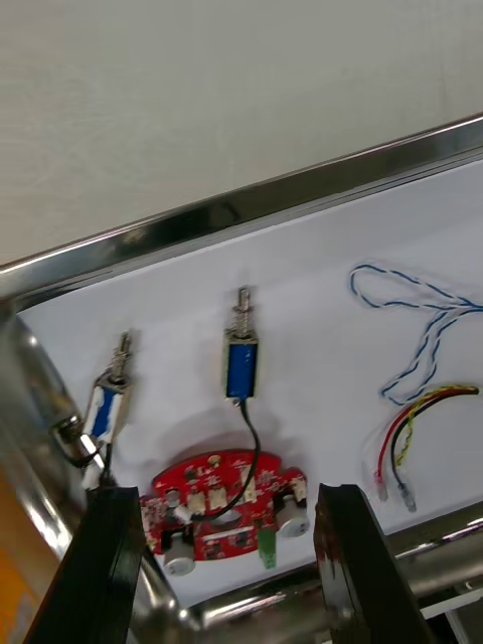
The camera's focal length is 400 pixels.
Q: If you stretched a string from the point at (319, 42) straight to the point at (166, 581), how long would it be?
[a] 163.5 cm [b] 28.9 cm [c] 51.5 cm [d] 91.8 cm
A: b
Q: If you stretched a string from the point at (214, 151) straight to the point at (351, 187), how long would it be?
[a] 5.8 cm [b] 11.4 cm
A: a
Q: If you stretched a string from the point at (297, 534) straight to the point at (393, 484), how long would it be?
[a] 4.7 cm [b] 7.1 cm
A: b
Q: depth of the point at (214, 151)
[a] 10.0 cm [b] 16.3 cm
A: b
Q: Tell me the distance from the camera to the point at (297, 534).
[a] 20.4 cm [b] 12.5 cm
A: a
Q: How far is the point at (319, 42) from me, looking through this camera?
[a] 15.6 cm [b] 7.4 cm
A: a
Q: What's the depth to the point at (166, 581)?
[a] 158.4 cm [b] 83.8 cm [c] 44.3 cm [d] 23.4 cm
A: d
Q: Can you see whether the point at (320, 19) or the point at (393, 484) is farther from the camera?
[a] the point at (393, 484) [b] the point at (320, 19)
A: a
